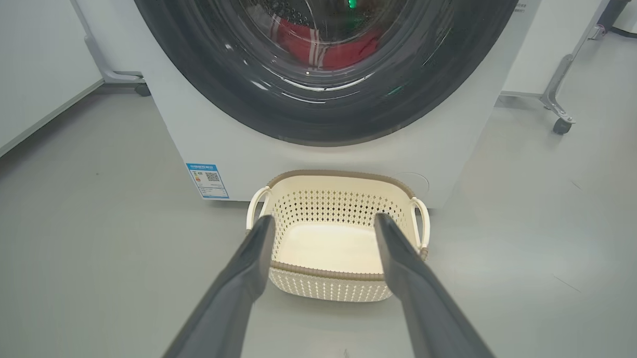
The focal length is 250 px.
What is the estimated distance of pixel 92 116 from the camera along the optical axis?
3.059 ft

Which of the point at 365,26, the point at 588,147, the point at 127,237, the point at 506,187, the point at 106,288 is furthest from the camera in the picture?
the point at 588,147

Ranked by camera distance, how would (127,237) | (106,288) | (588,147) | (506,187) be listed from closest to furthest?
(106,288), (127,237), (506,187), (588,147)

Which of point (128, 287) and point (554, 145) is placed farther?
point (554, 145)

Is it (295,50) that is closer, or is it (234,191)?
(295,50)

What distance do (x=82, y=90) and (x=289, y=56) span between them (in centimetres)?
94.8

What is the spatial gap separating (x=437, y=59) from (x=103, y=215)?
762 mm

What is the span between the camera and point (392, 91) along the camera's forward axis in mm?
374

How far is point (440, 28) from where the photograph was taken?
1.070 ft

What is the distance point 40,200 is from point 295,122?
72.5 centimetres

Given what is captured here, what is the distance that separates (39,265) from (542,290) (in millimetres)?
1029

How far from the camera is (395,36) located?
0.369 metres

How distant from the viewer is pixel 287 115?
16.12 inches

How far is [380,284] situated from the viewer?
353 millimetres

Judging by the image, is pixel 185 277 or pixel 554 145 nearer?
pixel 185 277

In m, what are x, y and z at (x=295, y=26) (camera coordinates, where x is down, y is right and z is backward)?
(-0.256, -0.038, -0.438)

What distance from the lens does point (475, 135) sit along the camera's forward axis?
44.7cm

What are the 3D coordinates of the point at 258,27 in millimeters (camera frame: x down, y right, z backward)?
(-254, -100, -438)

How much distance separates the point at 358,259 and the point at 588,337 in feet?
1.428

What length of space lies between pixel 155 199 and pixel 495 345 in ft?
2.580

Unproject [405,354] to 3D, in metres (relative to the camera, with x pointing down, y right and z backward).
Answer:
(0.285, 0.142, -0.390)

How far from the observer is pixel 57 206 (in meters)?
0.617

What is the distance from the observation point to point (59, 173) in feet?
2.317
